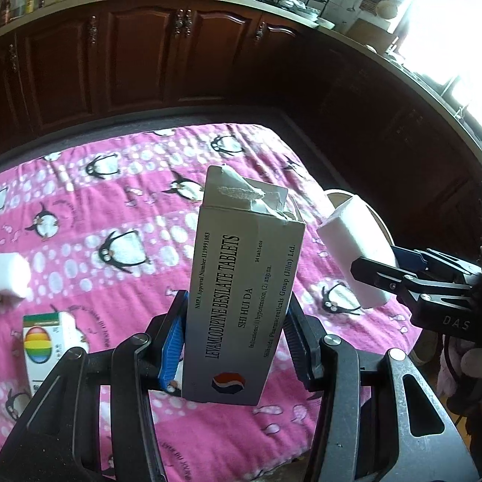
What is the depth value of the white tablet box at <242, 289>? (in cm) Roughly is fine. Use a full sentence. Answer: The distance between the lens and the white tablet box at <242, 289> is 10 centimeters.
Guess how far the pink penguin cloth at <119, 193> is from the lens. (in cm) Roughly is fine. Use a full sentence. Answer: The pink penguin cloth at <119, 193> appears at a camera distance of 25 centimeters.
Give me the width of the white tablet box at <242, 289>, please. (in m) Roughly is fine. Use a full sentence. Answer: Side to side, the width of the white tablet box at <242, 289> is about 0.04 meters.
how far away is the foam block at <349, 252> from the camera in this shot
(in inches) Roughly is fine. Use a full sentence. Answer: Relative to the camera, the foam block at <349, 252> sits at a depth of 6 inches.
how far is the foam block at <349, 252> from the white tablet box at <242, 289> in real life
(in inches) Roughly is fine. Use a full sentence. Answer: The distance separating the white tablet box at <242, 289> and the foam block at <349, 252> is roughly 4 inches.
